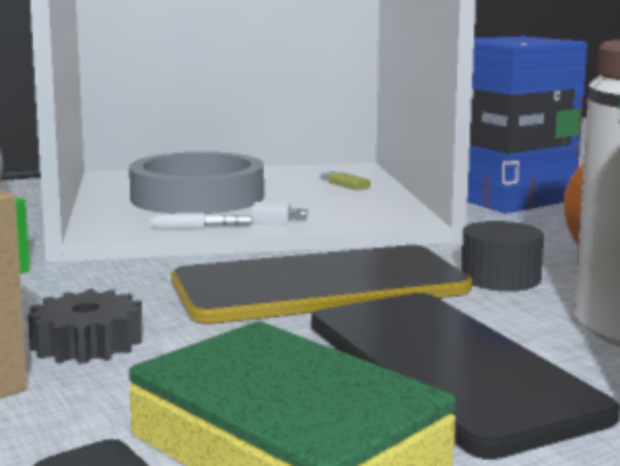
[request] If I'm looking through this camera, how far away is the phone at x=312, y=283?
[reply] 19.6 inches.
[request] If I'm looking through this camera, how far away is the spot at x=15, y=48?
[reply] 38.6 inches.
[request] If I'm looking through this camera, how far away is the spot at x=423, y=454?
[reply] 12.4 inches.
[request] If I'm looking through this camera, how far away is the spot at x=104, y=17?
[reply] 28.3 inches.
[request] If I'm looking through this camera, how far away is the spot at x=616, y=351?
[reply] 17.0 inches.
